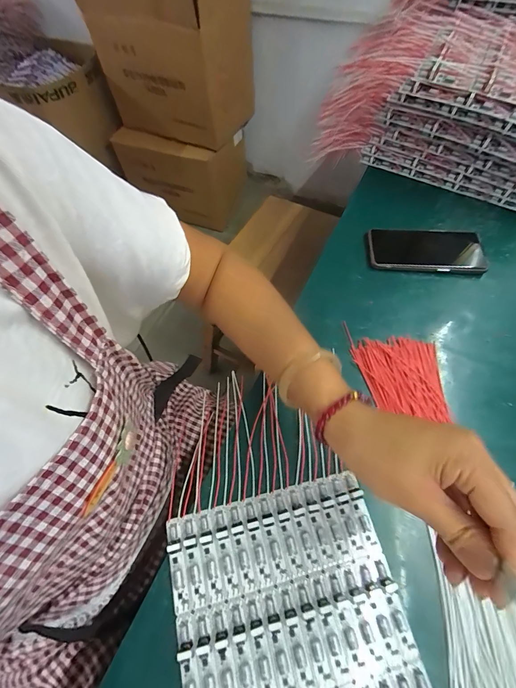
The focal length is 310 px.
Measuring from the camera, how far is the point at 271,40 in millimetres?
1056

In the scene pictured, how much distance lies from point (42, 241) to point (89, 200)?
44mm

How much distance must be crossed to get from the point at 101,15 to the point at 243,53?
471mm

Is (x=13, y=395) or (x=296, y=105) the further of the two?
(x=296, y=105)

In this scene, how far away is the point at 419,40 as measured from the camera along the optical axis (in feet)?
1.54

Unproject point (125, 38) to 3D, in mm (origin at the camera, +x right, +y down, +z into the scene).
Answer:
(-440, -1011, 1044)

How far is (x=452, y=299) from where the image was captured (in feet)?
1.41

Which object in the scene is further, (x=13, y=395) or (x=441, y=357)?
(x=441, y=357)

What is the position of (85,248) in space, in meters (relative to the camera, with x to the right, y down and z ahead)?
(-0.121, -0.067, 0.221)

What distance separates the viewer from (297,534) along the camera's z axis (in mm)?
301

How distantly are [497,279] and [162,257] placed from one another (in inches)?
17.88

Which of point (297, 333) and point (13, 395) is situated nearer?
point (13, 395)

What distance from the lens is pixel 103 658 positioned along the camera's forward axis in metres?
0.35

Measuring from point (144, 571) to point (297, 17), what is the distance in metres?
1.37

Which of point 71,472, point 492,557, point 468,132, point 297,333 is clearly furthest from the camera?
point 468,132

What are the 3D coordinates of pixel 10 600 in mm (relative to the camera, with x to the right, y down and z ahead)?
(-155, 160, 197)

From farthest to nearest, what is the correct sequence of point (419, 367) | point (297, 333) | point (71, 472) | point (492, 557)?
point (419, 367)
point (297, 333)
point (71, 472)
point (492, 557)

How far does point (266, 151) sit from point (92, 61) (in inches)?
33.67

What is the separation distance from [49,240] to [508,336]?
500 mm

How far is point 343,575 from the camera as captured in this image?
28.6 centimetres

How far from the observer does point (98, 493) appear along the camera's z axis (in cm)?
23.5

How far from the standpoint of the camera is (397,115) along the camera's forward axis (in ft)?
1.62

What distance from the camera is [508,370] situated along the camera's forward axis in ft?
1.26
